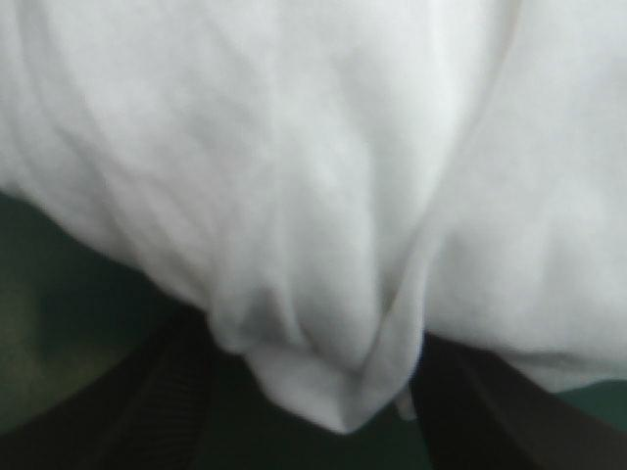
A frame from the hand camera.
Prompt: Distance of the white cloth at 313,177 from the lens in inches?
Response: 3.3

Prompt: Is the gap between the camera and the point at 193,390 smaller than 2 in? Reply YES or NO.
Response: NO.

Prompt: Checking: how far is the point at 379,299 from my camera right now in inches?
Response: 3.5

Prompt: does the camera sit more than 7.6 in from the point at 158,430
Reply YES or NO.
Response: NO.

Prompt: From the point at 193,390, how far is the white cloth at 313,177 in inches?
Response: 2.1

Prompt: Work out which of the point at 28,299 and the point at 73,436 is closer to the camera.
Response: point at 73,436

Prompt: what depth is the point at 570,334 at
Report lengths in inches.
Response: 3.4

